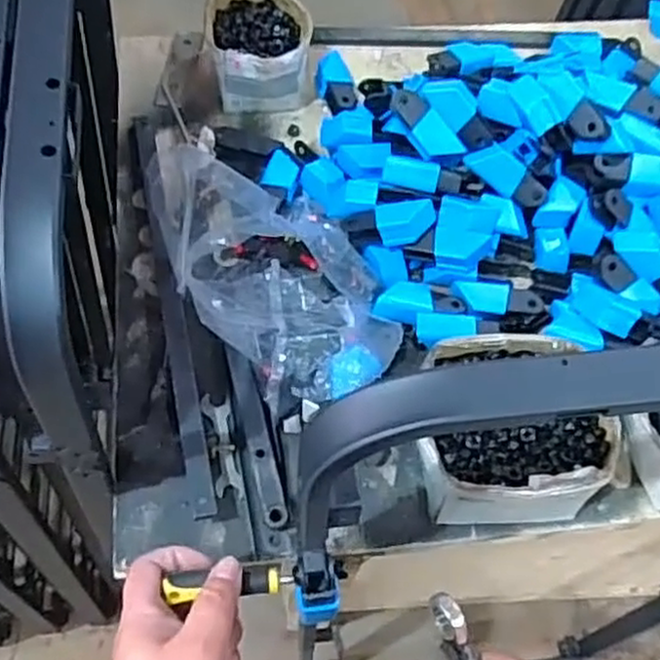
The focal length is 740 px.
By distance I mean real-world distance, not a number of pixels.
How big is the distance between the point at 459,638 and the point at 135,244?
492 mm

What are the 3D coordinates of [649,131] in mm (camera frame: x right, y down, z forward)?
(322, -200, 749)

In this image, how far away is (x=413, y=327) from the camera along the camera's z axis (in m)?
0.687

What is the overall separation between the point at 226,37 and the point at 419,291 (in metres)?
0.362

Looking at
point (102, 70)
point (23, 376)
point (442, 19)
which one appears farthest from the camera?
point (442, 19)

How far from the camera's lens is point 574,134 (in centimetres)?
72.9

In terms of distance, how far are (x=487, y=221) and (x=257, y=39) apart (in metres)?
0.331

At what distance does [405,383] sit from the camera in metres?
0.361

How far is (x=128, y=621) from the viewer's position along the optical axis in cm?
43.0

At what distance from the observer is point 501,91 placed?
73.8 cm

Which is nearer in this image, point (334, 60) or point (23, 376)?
point (23, 376)

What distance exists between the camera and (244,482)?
627 millimetres

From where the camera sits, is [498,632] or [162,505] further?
[498,632]

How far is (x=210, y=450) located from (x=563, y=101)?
0.469 meters

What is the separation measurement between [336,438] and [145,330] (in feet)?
1.258

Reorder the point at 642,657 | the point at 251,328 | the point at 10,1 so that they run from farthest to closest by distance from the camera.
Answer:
1. the point at 642,657
2. the point at 251,328
3. the point at 10,1

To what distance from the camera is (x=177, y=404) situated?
632 mm

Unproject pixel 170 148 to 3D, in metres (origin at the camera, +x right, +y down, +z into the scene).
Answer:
(-0.172, -0.195, 0.793)

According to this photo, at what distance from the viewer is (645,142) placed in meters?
0.739

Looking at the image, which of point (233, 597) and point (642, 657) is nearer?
point (233, 597)

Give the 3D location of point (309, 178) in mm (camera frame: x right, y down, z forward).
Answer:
(-21, -155, 760)

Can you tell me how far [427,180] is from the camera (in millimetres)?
723

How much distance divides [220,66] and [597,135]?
390 mm
